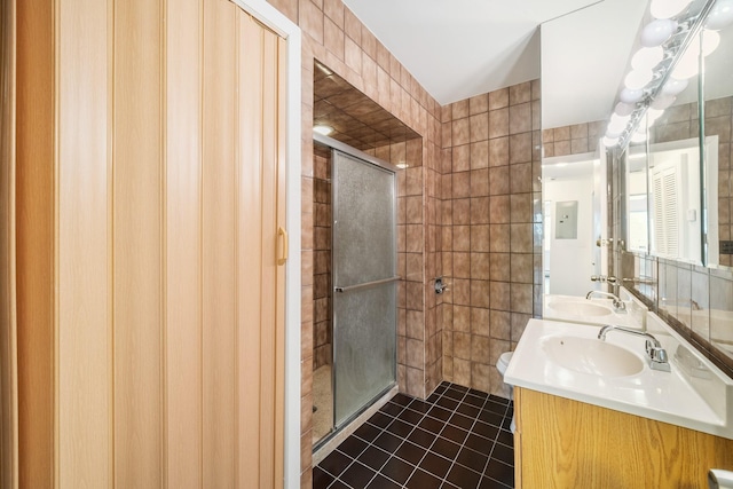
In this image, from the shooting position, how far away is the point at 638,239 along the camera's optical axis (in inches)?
50.9

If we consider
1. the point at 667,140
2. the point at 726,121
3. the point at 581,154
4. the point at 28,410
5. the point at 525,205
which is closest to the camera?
the point at 28,410

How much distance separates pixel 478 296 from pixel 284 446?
171 centimetres

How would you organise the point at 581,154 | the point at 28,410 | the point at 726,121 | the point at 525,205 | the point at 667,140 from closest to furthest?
the point at 28,410 → the point at 726,121 → the point at 667,140 → the point at 581,154 → the point at 525,205

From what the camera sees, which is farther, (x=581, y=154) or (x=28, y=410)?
(x=581, y=154)

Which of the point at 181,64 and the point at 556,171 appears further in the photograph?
the point at 556,171

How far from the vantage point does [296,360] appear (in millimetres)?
1161

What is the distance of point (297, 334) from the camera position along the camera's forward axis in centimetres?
116

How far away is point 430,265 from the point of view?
87.2 inches

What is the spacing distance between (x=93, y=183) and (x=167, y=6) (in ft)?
1.83

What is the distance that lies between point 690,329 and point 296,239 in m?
1.41

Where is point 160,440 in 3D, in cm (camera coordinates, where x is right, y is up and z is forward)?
(-58, -55, 80)

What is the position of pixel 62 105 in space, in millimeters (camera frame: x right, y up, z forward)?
(-681, 310, 630)

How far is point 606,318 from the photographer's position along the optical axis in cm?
147

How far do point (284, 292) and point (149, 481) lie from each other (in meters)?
0.64

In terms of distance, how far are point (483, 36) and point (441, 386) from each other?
2499 mm

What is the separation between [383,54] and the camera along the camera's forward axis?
1727 millimetres

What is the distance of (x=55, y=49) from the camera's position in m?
0.62

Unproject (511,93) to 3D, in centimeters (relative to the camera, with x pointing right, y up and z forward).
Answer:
(108, 113, 210)

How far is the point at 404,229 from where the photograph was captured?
88.7 inches

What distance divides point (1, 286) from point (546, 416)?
1479 millimetres

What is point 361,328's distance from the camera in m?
1.98

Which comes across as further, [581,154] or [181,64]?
[581,154]
